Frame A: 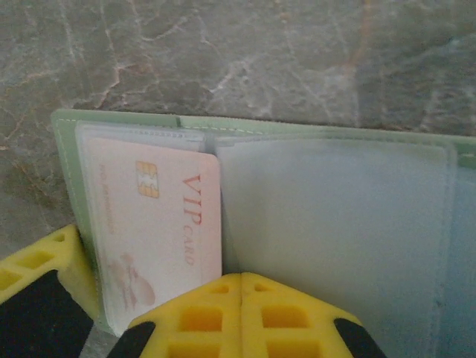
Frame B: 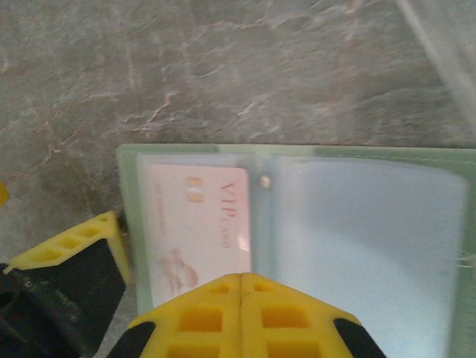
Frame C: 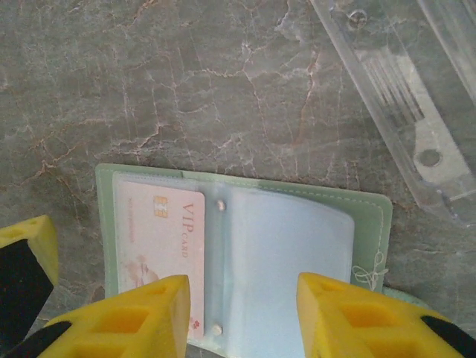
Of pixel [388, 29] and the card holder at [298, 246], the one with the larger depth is the card holder at [298, 246].
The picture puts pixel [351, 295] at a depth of 7.4 cm.
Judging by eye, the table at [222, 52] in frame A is 8.1 cm from the camera.
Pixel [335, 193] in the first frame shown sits 7.4 cm from the camera.
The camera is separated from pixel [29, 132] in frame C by 20.9 cm.
